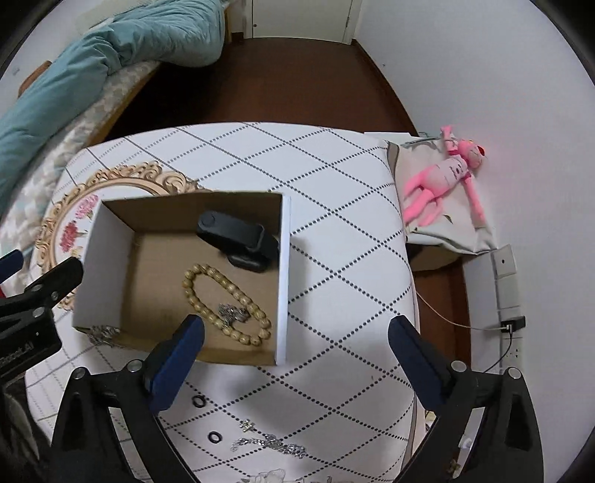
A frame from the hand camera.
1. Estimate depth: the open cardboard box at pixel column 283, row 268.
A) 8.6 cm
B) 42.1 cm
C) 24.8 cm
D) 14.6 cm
D
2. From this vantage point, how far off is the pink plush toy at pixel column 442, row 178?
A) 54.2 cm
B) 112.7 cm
A
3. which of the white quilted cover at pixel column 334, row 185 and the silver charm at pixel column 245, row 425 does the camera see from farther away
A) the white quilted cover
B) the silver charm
A
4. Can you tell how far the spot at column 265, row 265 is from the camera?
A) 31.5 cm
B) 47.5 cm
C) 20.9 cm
C
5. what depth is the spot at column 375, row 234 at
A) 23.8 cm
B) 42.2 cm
A
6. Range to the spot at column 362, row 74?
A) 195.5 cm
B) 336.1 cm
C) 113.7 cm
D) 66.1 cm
C
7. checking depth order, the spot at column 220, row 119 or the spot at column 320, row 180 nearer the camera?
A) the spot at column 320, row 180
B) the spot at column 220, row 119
A
